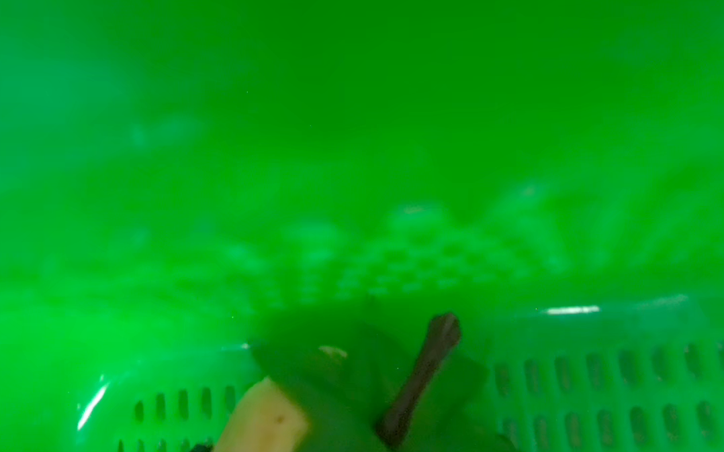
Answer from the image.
The distance from the camera to the spot at pixel <669, 428> is four inches.
In this image, the depth of the spot at pixel <496, 424> is roughly four inches.
Going straight from the spot at pixel <669, 300> to the spot at pixel <669, 428> covers one inch.
